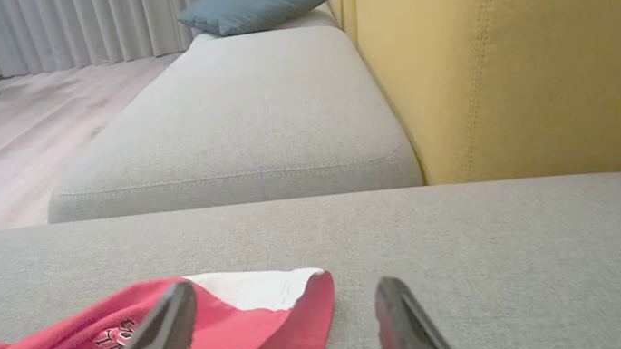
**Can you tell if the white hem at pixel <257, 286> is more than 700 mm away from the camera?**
No.

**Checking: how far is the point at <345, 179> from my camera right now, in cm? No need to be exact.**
Somewhere near 61 cm.

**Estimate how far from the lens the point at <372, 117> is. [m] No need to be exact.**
Close to 0.73 m.

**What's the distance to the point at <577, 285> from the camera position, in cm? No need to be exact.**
29 cm.

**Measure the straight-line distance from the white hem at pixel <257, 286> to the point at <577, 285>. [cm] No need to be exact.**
~20 cm

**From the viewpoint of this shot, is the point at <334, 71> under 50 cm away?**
No.

